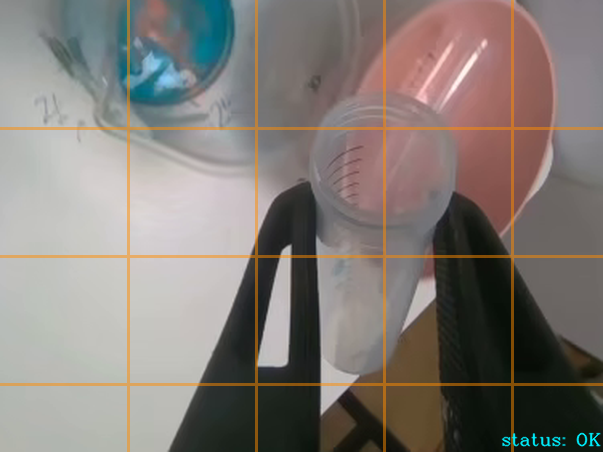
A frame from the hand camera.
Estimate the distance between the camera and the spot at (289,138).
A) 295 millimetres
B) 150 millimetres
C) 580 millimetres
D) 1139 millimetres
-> A)
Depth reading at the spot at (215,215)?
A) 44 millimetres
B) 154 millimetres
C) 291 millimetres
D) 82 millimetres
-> C)
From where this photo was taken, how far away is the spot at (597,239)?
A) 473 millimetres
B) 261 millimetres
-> A)
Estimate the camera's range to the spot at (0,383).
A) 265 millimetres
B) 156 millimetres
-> A)
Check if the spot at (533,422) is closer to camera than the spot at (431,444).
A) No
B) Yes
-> B)
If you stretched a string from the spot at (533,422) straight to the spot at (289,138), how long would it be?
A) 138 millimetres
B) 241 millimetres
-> B)
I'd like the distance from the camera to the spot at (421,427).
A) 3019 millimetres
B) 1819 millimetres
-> B)
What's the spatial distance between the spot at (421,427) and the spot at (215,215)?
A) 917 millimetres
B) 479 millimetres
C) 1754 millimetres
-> C)
